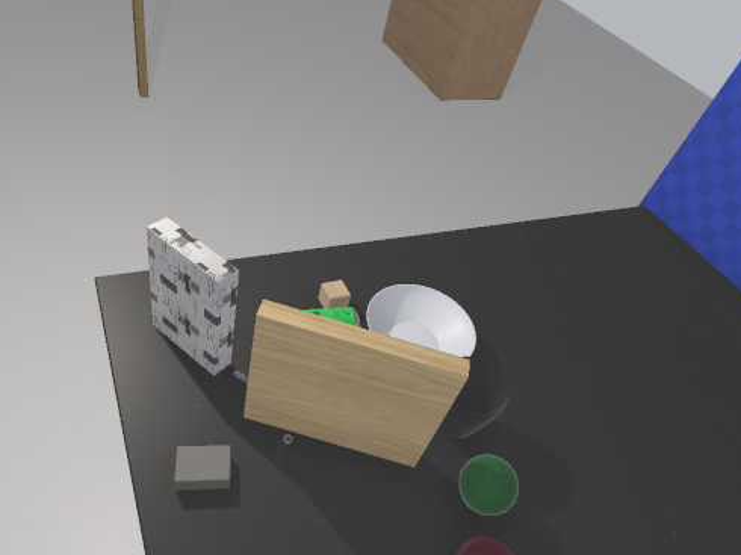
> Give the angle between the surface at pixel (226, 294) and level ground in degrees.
90
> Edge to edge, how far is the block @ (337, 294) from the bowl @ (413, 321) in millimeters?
32
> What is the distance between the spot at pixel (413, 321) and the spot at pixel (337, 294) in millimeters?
124
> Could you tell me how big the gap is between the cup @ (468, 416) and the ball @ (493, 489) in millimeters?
35
